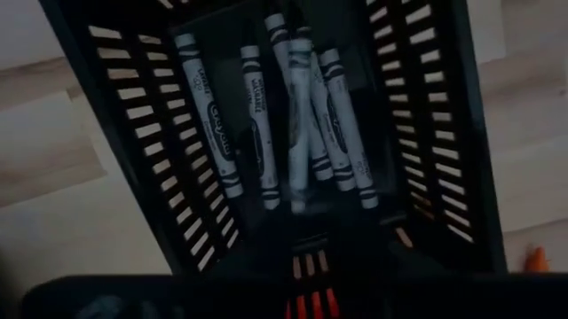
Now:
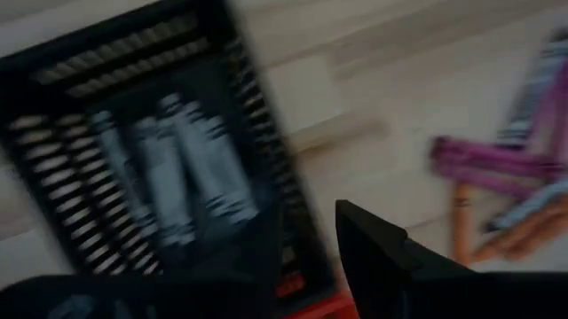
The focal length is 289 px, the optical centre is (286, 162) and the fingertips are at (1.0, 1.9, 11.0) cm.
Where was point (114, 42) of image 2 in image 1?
out of view
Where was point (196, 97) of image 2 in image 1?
[305, 23]
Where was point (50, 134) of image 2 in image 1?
[126, 55]
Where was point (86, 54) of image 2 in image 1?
out of view
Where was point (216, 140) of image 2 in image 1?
[331, 81]
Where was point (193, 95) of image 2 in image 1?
[300, 19]
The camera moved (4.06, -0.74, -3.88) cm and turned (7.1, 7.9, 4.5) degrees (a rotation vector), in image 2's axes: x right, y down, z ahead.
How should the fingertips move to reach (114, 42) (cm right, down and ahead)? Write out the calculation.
Same point in image 1: out of view, so can't triangulate
Depth: about 12.0 cm
Right of the camera = (x - centre x) * depth / focal length = (114 - 286) * 12.0 / 289 = -7.1 cm
Down from the camera = (y - centre y) * depth / focal length = (42 - 162) * 12.0 / 289 = -5.0 cm
Offset = (right, down, depth) - fingertips = (-7.1, -5.0, 12.0) - (1.0, 1.9, 11.0) = (-8.1, -6.9, 1.0) cm
Between the fingers? no
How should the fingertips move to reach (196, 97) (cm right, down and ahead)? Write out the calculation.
Same point in image 1: (305, 23)
Lens distortion: small
Corrected for the turn = (305, 23) rotated by (-7.1, -7.9, -4.5) degrees = (256, 65)
Parallax in x = 256 - 196 = 60 px
Pixels from centre = 256 - 286 = -30 px
Depth = (focal length * move right - pixels from centre * move ahead) / parallax = (289 * 4.06 - (-30) * (-3.88)) / 60 = (1173.34 - 116.4) / 60 = 1056.94 / 60 = 17.6 cm
Right of the camera = (x - centre x) * depth / focal length = (196 - 286) * 17.6 / 289 = -5.5 cm
Down from the camera = (y - centre y) * depth / focal length = (97 - 162) * 17.6 / 289 = -4.0 cm
Offset = (right, down, depth) - fingertips = (-5.5, -4.0, 17.6) - (1.0, 1.9, 11.0) = (-6.5, -5.9, 6.6) cm
Between the fingers? no
